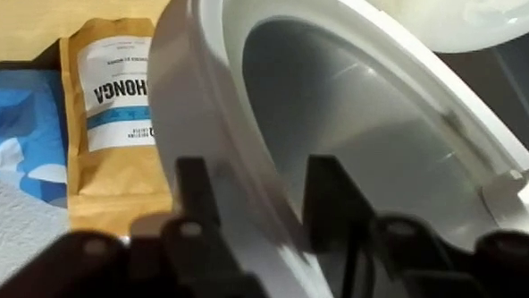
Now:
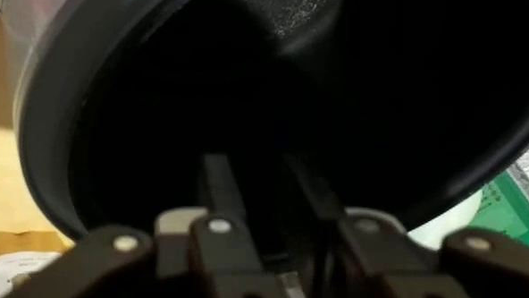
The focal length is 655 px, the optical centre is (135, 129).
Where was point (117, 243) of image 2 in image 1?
on the gripper
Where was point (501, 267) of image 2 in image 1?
on the gripper
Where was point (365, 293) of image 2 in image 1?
on the gripper
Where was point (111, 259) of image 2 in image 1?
on the gripper
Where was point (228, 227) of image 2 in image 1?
on the gripper
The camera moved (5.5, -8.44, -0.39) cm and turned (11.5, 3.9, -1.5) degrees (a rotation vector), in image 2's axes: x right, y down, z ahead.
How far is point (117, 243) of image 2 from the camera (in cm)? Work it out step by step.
Same point in image 1: it moves with the camera, so can't triangulate
Estimated depth ≈ 11.9 cm
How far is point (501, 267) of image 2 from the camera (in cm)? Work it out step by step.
Same point in image 1: it moves with the camera, so can't triangulate
Estimated depth ≈ 11.3 cm
